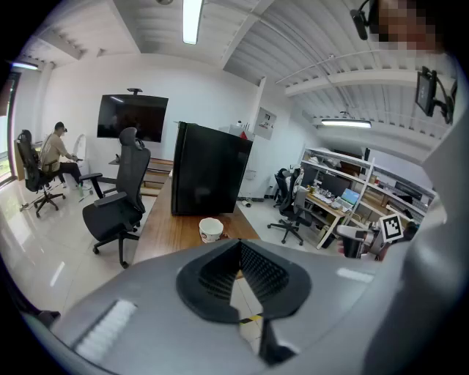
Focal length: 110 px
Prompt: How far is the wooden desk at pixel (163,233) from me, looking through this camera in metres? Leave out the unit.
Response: 0.427

